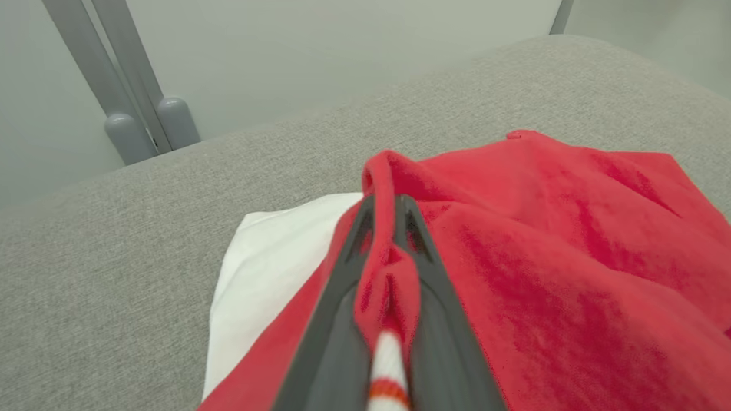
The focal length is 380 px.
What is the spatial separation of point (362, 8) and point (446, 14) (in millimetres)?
208

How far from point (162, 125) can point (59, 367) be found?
0.448 meters

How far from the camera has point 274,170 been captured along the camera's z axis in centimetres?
26.1

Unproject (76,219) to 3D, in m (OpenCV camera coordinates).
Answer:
(-0.180, 0.009, 0.233)

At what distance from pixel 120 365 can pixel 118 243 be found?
76 millimetres

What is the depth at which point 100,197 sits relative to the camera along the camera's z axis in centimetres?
24.9

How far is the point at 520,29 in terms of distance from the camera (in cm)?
87.8

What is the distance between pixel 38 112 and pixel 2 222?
0.302 meters

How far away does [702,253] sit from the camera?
16.1cm

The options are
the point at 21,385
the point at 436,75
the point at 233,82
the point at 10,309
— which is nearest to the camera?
the point at 21,385

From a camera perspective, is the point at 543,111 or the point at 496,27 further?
the point at 496,27

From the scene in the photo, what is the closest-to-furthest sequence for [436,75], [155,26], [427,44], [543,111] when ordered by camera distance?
[543,111] < [436,75] < [155,26] < [427,44]

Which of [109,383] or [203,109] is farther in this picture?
[203,109]

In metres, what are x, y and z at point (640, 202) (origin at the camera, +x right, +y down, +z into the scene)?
(0.132, -0.001, 0.175)

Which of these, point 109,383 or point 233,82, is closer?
point 109,383

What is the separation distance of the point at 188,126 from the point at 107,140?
10.6cm

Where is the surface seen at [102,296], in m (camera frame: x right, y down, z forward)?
(-0.135, 0.047, 0.194)

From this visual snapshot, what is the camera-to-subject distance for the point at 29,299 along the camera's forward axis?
19.3 cm

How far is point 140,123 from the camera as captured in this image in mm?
525

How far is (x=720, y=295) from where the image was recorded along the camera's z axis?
0.154 m

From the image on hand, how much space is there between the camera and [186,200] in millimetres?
241

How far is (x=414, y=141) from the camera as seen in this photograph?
0.280 m

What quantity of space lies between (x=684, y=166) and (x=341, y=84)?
21.18 inches
